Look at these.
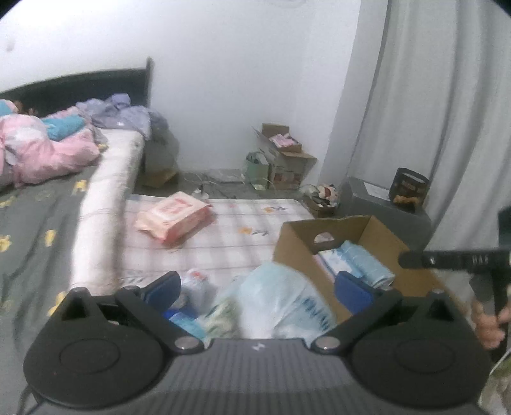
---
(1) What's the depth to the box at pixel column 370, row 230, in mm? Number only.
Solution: 622
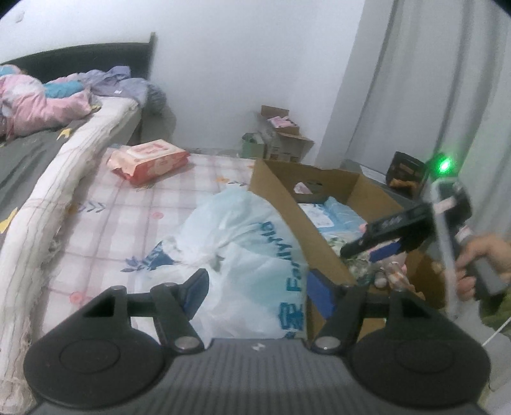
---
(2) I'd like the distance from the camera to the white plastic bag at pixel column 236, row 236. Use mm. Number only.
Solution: 263
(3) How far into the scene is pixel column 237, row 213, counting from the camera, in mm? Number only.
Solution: 292
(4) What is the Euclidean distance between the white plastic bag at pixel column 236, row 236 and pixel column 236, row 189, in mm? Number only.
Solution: 97
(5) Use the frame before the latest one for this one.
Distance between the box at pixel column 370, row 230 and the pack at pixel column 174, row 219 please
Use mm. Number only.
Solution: 520
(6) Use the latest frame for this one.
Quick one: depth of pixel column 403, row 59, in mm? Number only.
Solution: 1142
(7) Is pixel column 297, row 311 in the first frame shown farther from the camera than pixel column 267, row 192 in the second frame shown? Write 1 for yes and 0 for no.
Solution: 0
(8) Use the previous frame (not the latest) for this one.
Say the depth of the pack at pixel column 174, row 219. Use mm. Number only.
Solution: 541
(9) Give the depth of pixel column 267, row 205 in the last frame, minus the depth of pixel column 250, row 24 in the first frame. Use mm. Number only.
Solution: -1081
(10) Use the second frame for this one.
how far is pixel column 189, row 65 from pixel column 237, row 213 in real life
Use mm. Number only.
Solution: 1786
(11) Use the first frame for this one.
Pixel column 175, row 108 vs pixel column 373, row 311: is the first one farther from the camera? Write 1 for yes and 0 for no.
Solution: 1
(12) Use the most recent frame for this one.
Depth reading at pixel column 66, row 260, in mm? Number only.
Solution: 269
